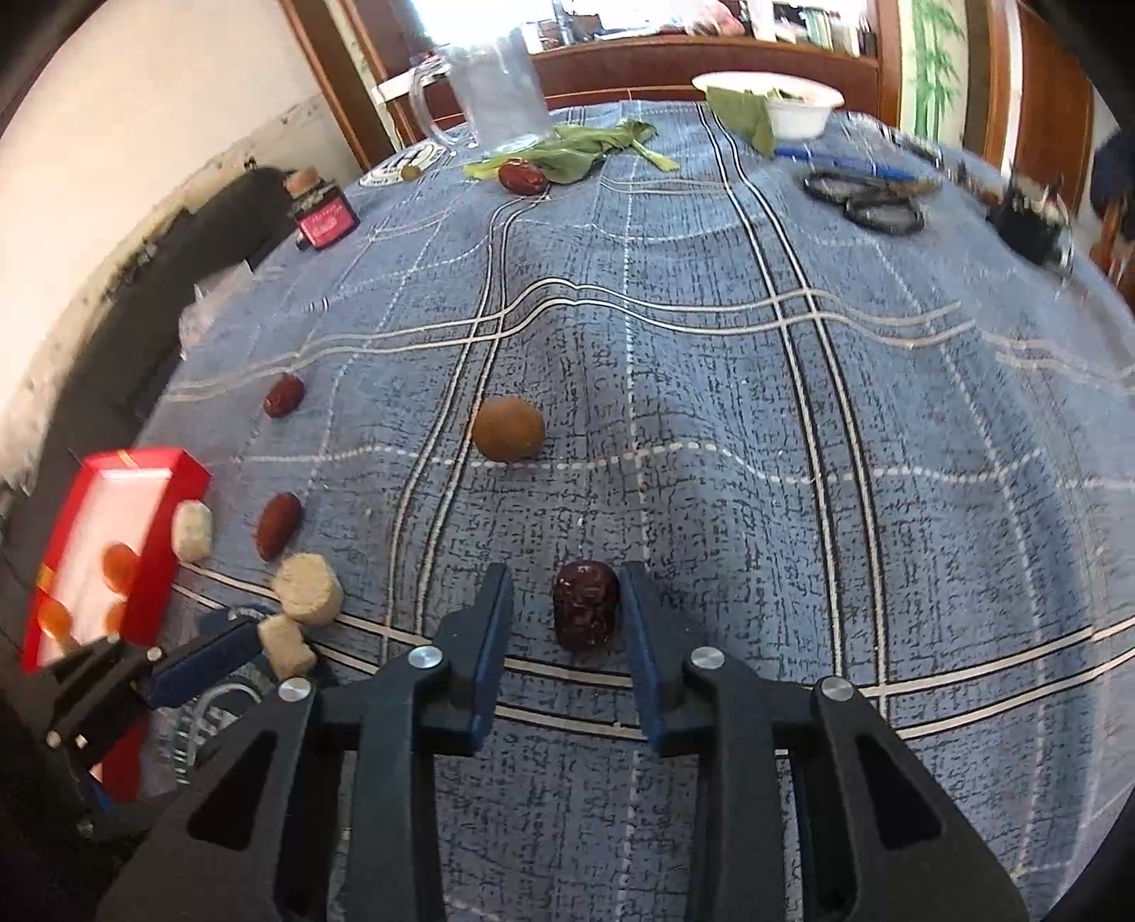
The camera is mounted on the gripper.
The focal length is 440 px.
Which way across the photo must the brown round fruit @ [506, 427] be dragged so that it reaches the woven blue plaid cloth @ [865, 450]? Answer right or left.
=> right
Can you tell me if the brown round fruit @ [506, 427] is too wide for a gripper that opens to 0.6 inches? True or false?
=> true
